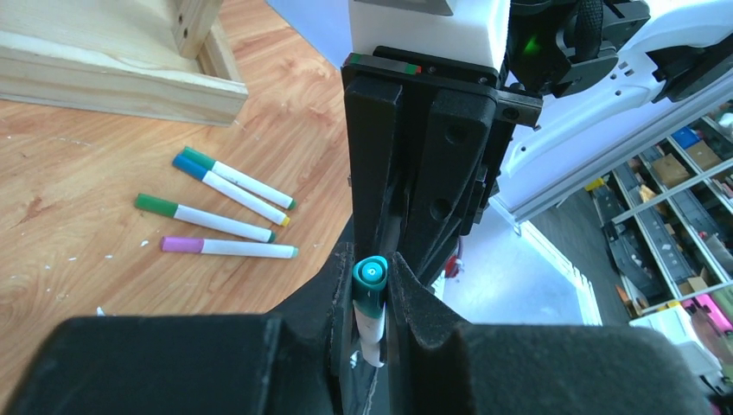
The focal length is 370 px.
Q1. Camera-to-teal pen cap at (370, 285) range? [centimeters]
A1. 12 cm.

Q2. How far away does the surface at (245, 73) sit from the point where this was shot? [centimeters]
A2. 49 cm.

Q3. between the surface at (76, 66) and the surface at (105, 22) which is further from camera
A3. The surface at (105, 22).

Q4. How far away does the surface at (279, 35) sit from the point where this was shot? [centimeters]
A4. 60 cm.

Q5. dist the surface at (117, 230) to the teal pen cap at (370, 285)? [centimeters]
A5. 26 cm.

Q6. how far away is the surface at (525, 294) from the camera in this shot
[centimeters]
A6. 66 cm.

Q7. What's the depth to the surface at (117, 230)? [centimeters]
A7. 28 cm.

